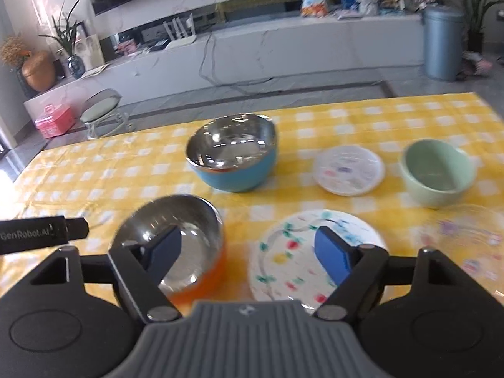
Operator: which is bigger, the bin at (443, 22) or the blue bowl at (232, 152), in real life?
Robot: The bin.
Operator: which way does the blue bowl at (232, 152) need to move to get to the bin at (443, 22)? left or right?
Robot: Right.
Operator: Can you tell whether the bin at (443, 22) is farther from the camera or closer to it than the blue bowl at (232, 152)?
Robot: Farther.
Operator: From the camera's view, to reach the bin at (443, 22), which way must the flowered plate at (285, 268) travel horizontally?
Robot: Right.
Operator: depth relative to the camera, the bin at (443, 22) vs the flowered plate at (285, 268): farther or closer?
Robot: Farther.
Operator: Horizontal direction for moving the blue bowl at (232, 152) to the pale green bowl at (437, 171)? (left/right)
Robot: Right.
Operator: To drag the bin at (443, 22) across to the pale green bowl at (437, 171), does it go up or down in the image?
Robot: Down.
